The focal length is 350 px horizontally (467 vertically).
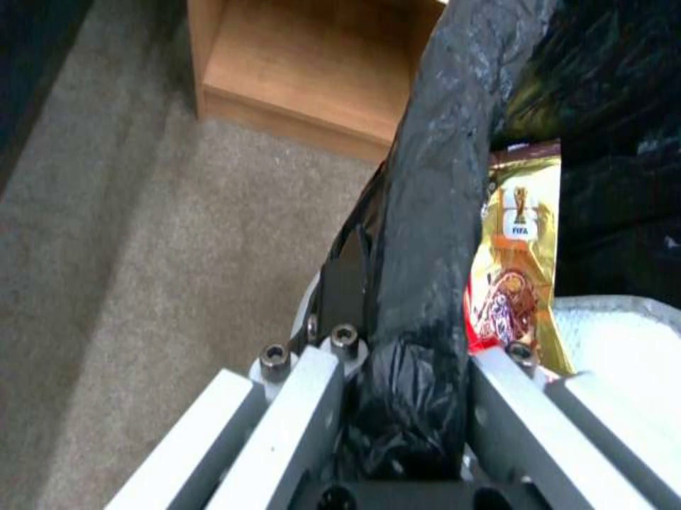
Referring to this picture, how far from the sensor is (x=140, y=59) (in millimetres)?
621

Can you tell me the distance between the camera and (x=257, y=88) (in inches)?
23.09

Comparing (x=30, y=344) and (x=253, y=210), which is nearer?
(x=30, y=344)

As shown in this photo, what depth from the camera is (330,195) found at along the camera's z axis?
634mm

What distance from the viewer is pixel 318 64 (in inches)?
25.19

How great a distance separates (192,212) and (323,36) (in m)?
0.355

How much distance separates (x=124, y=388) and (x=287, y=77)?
1.457 feet

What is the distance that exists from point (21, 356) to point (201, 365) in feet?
0.704

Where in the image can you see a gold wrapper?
(521, 255)

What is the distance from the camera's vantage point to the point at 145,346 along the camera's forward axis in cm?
47.2

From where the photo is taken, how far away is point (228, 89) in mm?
571

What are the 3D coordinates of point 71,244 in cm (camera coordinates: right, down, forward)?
(-38.3, -1.1, 49.0)

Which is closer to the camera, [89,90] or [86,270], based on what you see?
[86,270]

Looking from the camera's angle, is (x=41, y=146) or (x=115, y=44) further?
(x=115, y=44)

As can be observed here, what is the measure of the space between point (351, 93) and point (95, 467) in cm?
56.9

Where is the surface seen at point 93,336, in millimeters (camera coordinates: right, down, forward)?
(-329, 83, 459)

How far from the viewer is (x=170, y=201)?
55.0 cm

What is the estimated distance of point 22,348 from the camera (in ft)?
1.423
